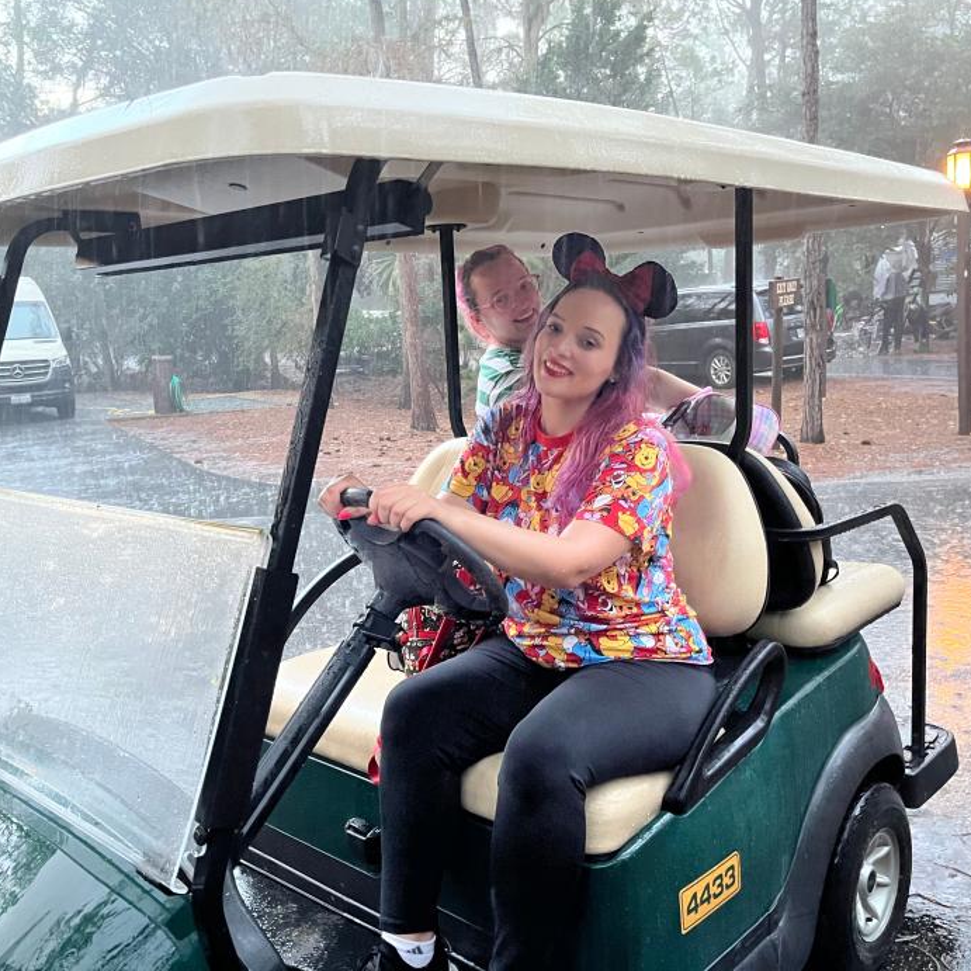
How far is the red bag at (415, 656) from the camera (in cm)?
218.4
